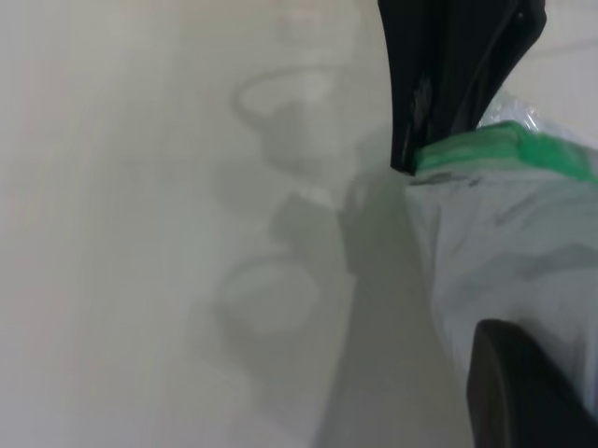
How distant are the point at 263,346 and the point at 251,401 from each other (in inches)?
1.06

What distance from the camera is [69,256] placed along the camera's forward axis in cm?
30.4

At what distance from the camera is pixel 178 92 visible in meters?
0.36

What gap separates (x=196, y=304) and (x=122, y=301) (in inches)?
1.47

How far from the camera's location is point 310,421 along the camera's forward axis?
265 mm

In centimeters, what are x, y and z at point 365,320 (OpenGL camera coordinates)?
(3.1, -4.6, -29.1)

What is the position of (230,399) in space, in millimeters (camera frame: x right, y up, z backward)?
(-35, -80, -270)

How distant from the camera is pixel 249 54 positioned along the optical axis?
1.231 feet

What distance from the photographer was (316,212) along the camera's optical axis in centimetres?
32.1

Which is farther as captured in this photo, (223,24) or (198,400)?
(223,24)

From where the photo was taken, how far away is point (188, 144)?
0.34 metres

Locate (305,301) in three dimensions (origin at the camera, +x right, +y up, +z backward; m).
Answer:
(0.000, -0.037, -0.295)

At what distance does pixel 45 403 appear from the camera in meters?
0.27

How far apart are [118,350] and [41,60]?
0.676 ft

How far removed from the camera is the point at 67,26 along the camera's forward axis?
385mm

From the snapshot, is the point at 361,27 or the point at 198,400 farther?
the point at 361,27

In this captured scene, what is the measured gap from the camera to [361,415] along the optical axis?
267mm

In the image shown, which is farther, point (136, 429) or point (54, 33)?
point (54, 33)

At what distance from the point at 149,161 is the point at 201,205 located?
4.3 centimetres

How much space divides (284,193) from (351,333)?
9.0cm

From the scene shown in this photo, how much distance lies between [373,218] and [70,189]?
0.17 meters
